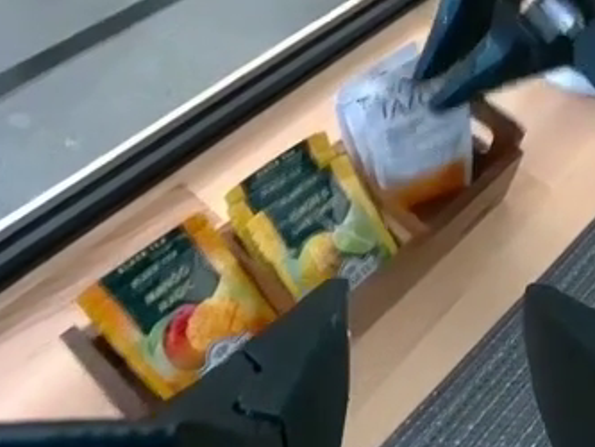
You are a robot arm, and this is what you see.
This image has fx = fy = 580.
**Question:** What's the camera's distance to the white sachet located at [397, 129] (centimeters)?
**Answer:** About 31.6 centimeters from the camera.

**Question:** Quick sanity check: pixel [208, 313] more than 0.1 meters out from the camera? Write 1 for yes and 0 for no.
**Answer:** 1

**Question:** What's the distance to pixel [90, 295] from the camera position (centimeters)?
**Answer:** It's 26.8 centimeters away.

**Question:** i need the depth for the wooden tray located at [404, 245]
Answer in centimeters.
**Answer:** I'd estimate 29.3 centimeters.

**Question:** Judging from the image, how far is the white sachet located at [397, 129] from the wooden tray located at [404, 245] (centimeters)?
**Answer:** The distance is about 6.8 centimeters.

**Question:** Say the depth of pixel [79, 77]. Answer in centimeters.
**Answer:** Pixel [79, 77] sits about 169.7 centimeters away.

